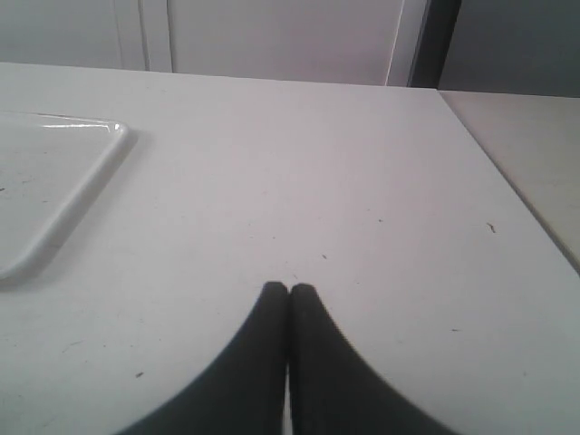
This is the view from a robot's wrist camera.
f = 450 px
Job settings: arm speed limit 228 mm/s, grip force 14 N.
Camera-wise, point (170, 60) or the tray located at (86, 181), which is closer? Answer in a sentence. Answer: I'd say the tray located at (86, 181).
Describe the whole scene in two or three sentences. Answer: A mostly bare white surface with a few small dark specks fills the view, with pale panels behind it. Part of a white, rounded-corner object with a raised rim shows at the left edge. Dark, pointed gripper fingers reach in from the bottom of the photo.
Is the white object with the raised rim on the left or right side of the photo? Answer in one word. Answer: Left
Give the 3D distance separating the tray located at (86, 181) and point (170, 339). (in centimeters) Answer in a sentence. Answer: It's about 21.3 centimeters.
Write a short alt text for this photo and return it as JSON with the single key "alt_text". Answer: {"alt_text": "Dark gripper fingers above a nearly empty white surface with a few dark specks"}
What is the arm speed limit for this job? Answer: The arm speed limit is 228 mm/s.
